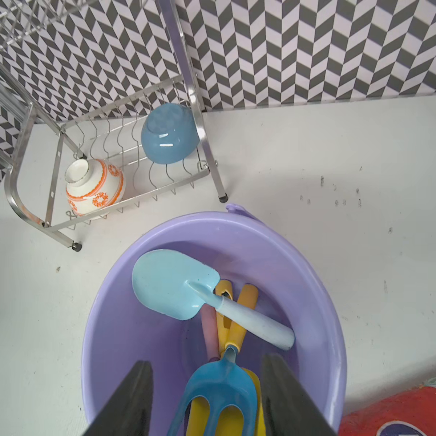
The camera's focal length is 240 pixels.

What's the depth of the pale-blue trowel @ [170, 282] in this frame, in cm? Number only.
26.0
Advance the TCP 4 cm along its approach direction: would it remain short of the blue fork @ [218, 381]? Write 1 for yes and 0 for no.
1
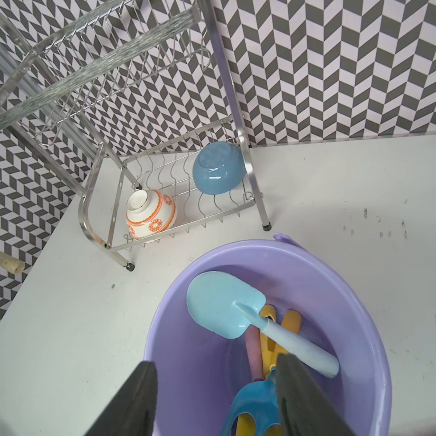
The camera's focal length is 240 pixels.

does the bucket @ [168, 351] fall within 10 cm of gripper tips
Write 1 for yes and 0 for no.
0
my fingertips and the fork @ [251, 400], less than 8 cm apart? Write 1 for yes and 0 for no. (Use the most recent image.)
0
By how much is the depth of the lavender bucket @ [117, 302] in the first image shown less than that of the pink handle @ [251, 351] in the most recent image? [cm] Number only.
8.9
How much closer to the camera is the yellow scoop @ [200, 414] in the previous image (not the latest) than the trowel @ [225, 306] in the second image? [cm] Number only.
6.8
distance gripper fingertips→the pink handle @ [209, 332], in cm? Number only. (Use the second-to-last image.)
22.6
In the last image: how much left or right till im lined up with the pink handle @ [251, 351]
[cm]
6.6 right
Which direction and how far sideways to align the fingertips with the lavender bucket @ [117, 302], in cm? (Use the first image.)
7.3 left
